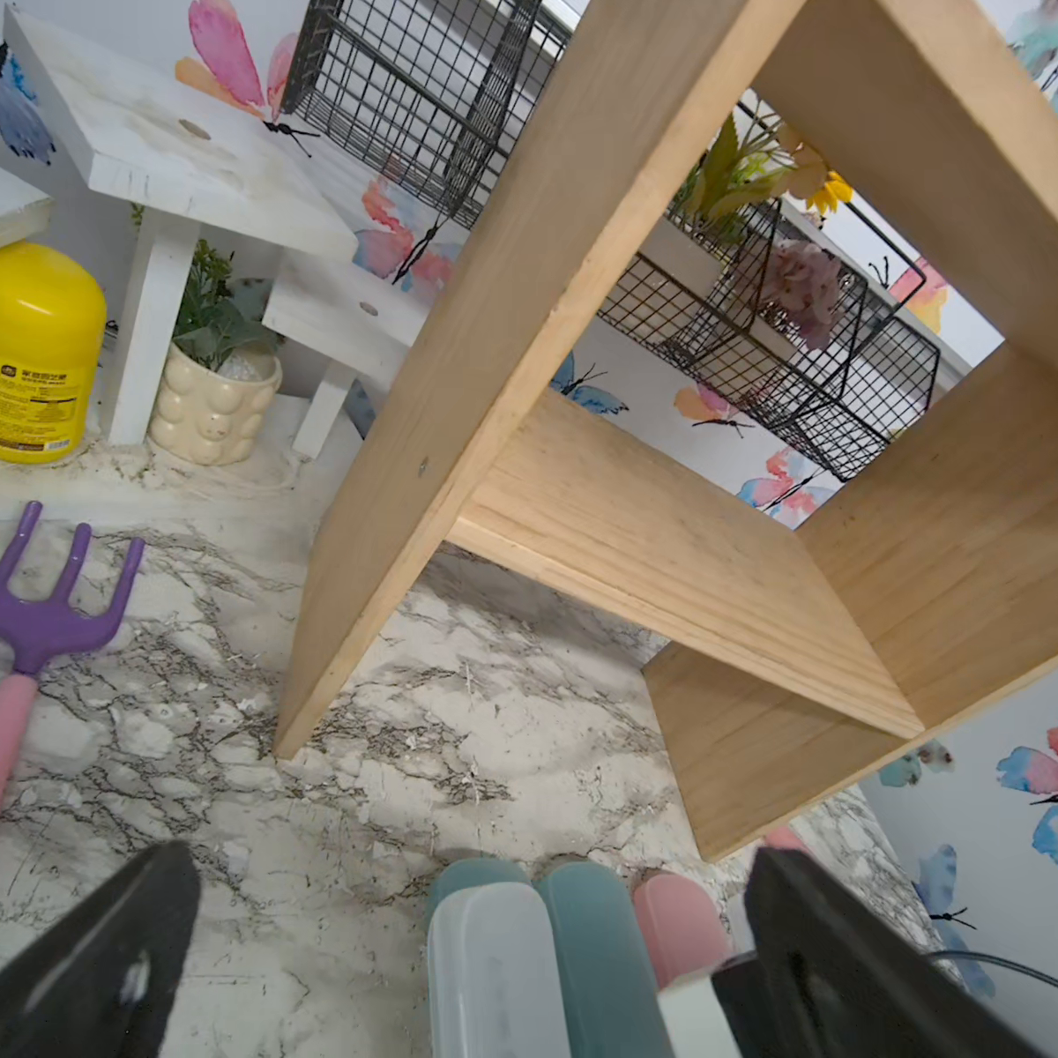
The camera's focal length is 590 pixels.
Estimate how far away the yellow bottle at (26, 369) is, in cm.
34.2
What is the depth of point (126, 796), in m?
0.317
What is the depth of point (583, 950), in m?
0.374
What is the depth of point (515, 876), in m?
0.389
